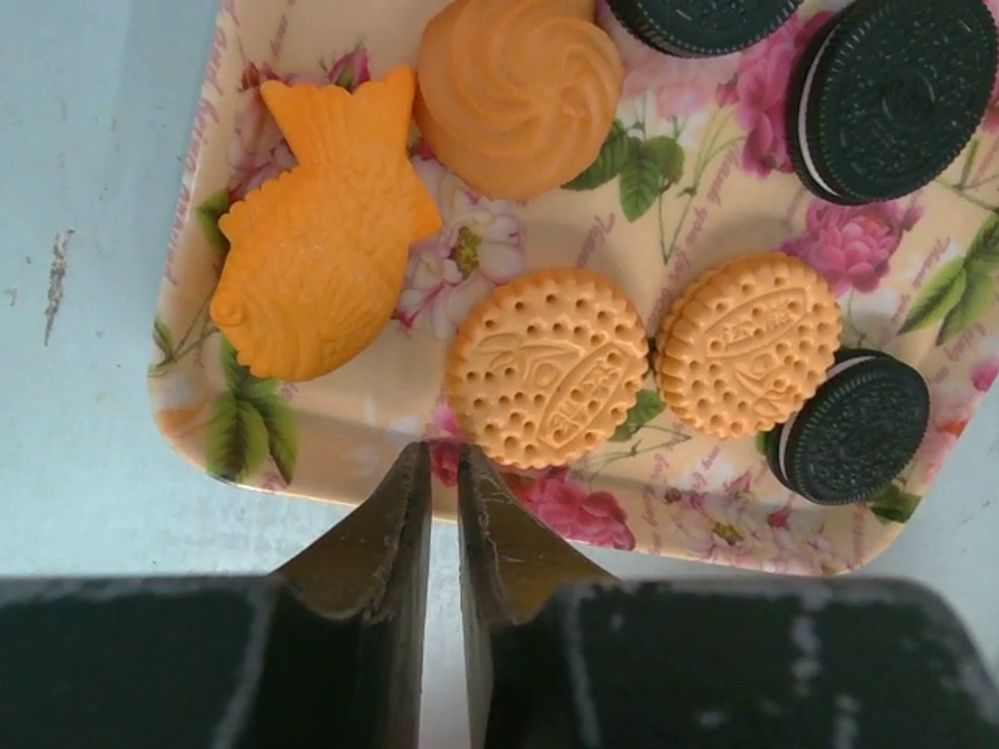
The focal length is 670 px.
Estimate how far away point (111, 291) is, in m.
0.135
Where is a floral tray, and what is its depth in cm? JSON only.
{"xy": [940, 261], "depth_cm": 18.2}
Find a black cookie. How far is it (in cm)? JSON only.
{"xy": [895, 77], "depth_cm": 14.2}
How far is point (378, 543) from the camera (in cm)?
8.9
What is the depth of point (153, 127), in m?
0.126
